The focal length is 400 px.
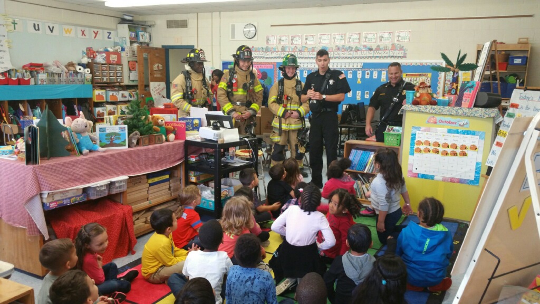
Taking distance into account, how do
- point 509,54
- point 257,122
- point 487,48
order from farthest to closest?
point 257,122, point 509,54, point 487,48

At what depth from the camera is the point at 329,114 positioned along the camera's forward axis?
5.61 meters

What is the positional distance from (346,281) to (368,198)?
2.42 metres

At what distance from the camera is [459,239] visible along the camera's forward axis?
4.12m

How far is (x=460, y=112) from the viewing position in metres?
4.36

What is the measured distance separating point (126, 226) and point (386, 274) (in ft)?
8.50

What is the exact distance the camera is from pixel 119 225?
3713 mm

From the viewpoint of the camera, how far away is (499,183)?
1.84 meters

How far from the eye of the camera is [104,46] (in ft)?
31.6

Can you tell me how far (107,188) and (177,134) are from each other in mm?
1168

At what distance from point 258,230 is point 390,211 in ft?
4.34

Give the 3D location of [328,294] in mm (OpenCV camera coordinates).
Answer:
(428, 1037, 2906)

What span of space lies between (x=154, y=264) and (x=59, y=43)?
7.24m

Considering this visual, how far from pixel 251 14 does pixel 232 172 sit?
561 centimetres

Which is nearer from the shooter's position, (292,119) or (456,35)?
(292,119)

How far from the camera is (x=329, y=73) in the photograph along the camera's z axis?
222 inches

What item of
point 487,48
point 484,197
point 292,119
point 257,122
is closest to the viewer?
point 484,197

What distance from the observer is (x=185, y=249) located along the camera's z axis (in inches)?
140

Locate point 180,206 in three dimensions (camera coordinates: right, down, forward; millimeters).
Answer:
(-845, 516, 3779)

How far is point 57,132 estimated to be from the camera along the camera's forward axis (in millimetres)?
3498

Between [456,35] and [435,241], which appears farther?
[456,35]

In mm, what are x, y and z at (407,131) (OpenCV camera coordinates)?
(1598, -236, 4648)

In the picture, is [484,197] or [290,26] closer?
[484,197]
